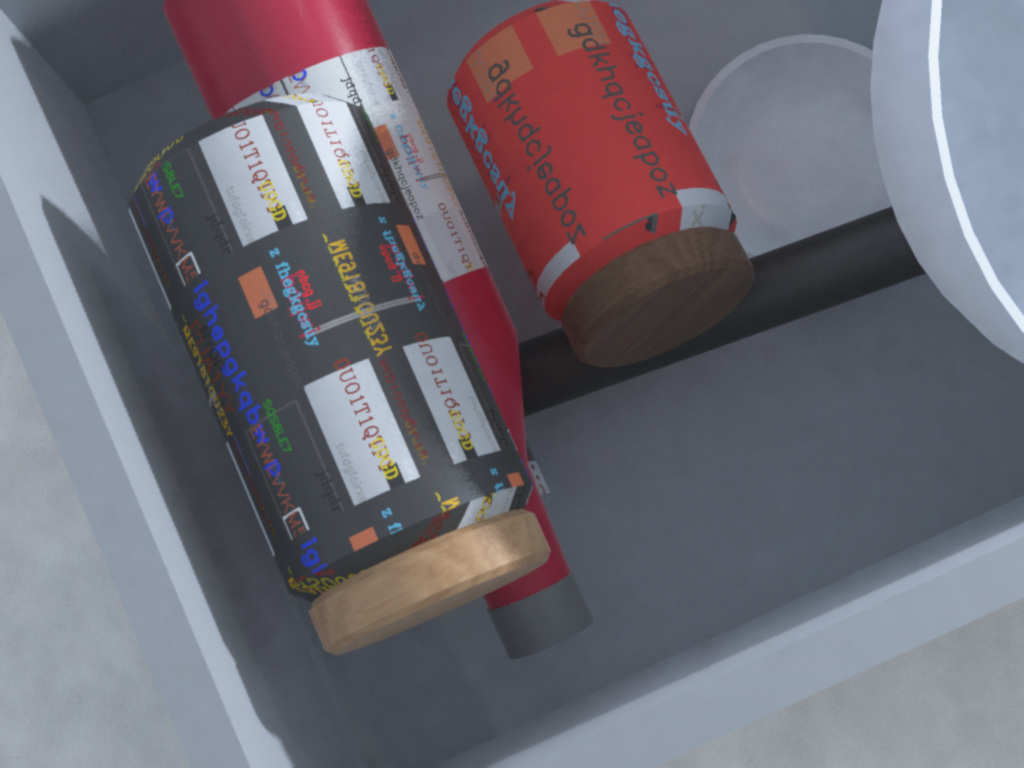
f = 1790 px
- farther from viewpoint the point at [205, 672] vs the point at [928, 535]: point at [928, 535]
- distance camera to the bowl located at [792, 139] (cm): 65.6
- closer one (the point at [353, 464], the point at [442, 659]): point at [353, 464]
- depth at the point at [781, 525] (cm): 64.1
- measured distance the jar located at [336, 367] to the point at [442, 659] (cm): 20.7
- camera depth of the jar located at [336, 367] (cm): 45.8
